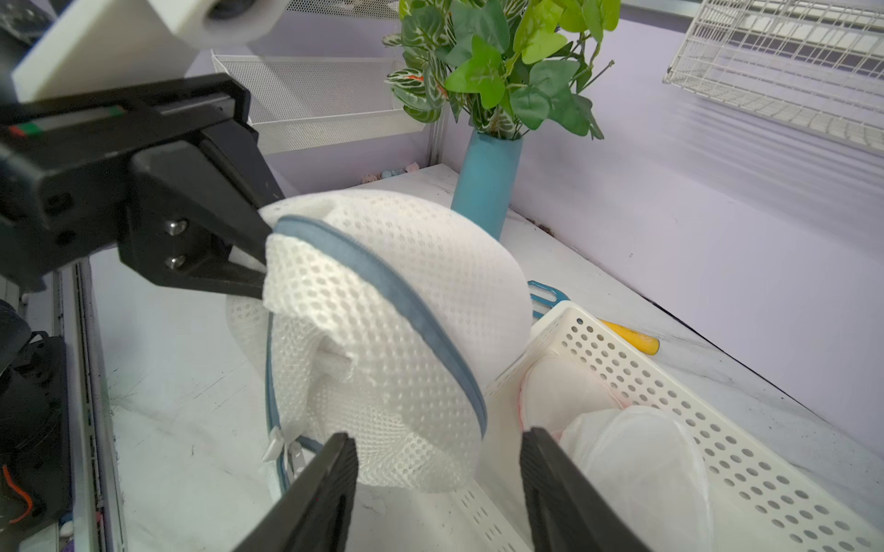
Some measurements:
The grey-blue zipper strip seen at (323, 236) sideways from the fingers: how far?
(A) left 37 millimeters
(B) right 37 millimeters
(A) left 37 millimeters
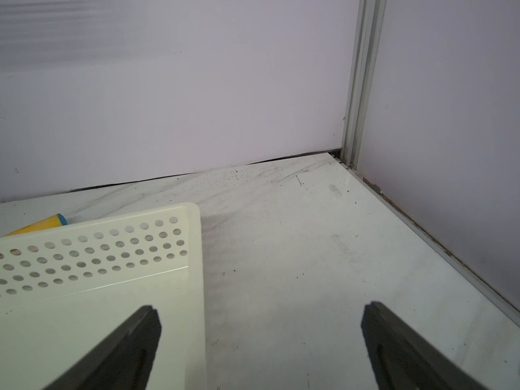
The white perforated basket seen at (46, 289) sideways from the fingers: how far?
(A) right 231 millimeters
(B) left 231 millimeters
(B) left 231 millimeters
